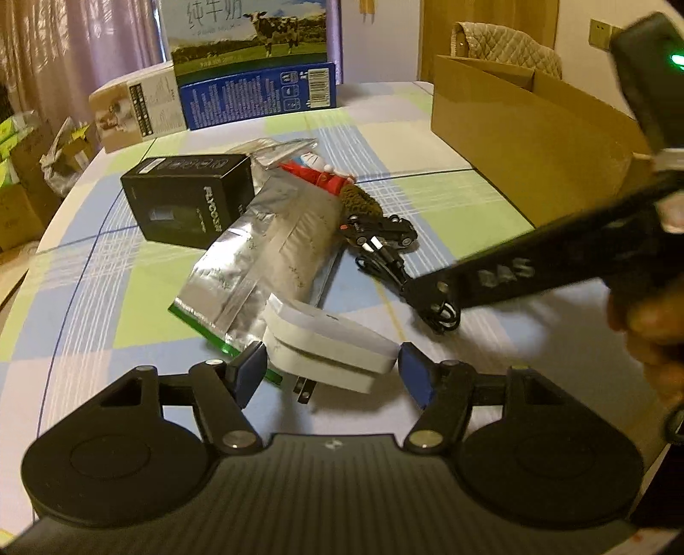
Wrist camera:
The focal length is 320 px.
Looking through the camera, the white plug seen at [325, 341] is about 12.5 centimetres away.
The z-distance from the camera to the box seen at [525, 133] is 26.0 centimetres.
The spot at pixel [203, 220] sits 25.7 centimetres from the camera.
